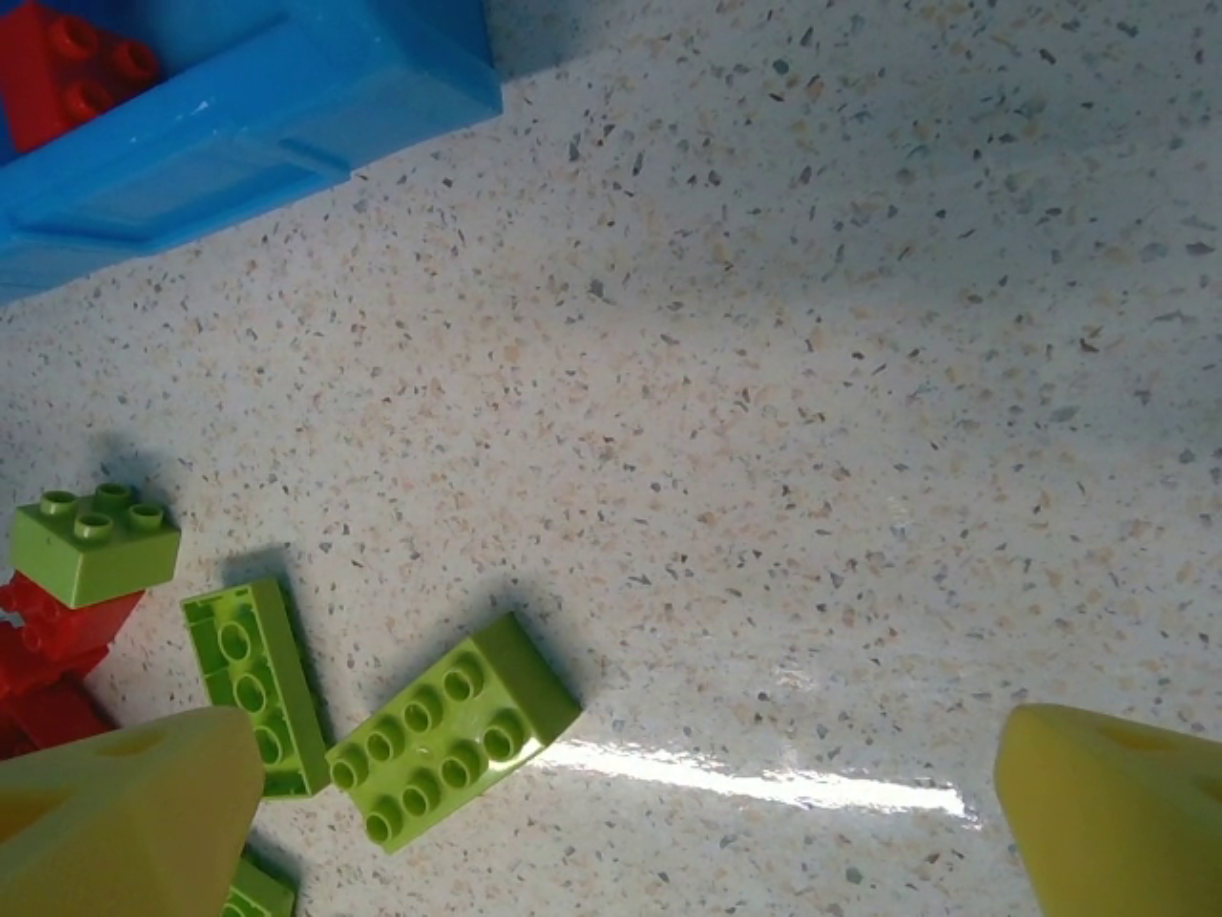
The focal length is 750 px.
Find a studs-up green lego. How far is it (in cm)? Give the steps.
Location: (489, 705)
Endpoints: (410, 684), (486, 788)
Size in pixels = sqrt((486 - 410)^2 + (788 - 684)^2) = 129 px
Physical size: about 3.1 cm
Depth = focal length * physical size / size in pixels = 750 * 3.1 / 129 = 18.0 cm
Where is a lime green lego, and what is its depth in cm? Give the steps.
Location: (243, 640)
Endpoints: (228, 591), (290, 796)
Size in pixels = sqrt((290 - 228)^2 + (796 - 591)^2) = 214 px
Physical size: about 6.3 cm
Depth = focal length * physical size / size in pixels = 750 * 6.3 / 214 = 22.1 cm
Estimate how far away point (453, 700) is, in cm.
17.6
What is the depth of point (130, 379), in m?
0.239
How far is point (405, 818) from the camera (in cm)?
19.2
